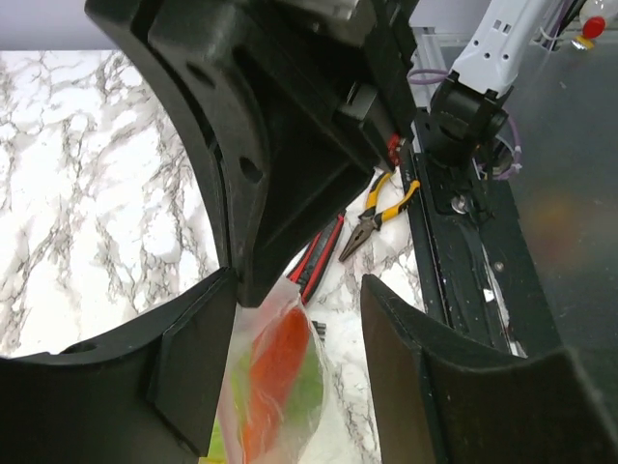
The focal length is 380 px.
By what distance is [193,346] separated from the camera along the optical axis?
9.8 centimetres

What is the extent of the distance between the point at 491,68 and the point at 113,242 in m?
0.50

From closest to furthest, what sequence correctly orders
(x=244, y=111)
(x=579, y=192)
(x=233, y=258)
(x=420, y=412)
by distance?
(x=420, y=412) < (x=244, y=111) < (x=233, y=258) < (x=579, y=192)

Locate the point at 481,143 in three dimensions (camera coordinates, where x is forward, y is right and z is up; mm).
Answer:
(473, 213, 117)

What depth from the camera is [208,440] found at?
114 millimetres

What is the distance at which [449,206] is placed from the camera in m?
0.52

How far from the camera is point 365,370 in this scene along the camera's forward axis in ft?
1.38

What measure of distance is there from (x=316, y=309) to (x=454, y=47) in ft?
1.83

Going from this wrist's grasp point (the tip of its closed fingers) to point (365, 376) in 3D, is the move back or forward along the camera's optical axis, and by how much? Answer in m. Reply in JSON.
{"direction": "forward", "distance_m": 0.269}

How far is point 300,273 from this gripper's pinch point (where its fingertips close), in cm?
30.8

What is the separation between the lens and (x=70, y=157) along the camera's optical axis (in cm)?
55.9

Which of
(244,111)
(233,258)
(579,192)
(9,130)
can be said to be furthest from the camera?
(9,130)

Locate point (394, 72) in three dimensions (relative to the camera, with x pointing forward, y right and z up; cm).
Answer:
(10.9, 2.4, 4.7)

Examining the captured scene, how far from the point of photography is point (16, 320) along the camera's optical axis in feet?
1.45

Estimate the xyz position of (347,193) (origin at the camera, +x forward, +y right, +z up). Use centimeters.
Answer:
(15.9, 1.5, 1.8)

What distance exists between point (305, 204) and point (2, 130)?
66.4 centimetres

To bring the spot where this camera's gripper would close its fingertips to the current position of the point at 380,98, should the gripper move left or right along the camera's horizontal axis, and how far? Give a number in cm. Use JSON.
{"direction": "right", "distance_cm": 2.7}

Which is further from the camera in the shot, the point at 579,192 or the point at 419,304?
the point at 579,192

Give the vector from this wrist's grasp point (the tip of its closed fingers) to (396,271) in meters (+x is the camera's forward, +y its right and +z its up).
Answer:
(0.331, 0.114, -0.025)

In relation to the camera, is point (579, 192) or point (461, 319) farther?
point (579, 192)

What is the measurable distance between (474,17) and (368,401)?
2.248 ft

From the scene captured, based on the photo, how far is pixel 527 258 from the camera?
1.600 feet

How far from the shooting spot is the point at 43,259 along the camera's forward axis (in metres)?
0.48

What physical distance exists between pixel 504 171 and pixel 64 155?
0.65 metres

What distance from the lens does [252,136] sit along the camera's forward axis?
0.10 meters

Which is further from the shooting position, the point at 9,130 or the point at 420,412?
the point at 9,130

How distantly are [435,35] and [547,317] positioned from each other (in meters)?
0.54
